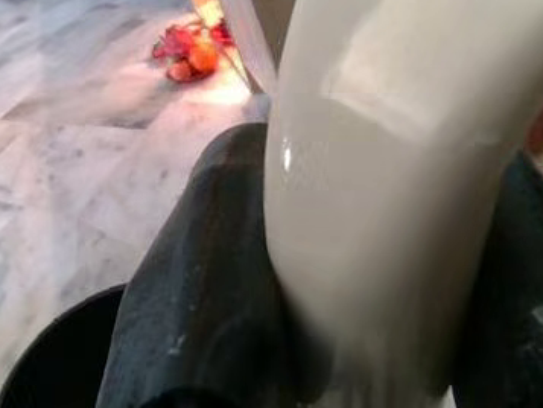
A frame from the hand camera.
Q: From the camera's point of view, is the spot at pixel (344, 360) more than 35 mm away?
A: yes
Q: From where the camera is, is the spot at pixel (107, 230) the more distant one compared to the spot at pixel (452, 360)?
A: yes
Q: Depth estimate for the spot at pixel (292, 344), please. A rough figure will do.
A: about 67 mm
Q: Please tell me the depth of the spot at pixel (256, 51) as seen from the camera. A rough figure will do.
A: about 1155 mm
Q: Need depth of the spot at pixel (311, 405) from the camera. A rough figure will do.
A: about 72 mm
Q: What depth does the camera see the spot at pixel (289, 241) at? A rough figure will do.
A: about 62 mm
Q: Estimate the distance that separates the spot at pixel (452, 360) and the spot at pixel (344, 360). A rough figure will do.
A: about 14 mm
